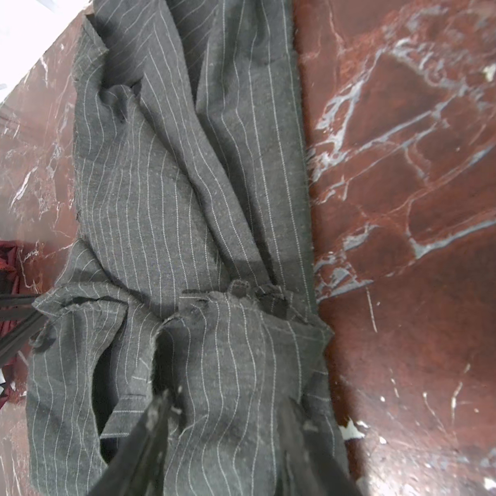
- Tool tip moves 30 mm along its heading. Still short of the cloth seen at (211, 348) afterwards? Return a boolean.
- true
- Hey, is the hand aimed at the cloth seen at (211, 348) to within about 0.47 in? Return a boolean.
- false
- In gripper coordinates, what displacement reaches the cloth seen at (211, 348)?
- 3 mm to the left; 29 mm down; 55 mm forward
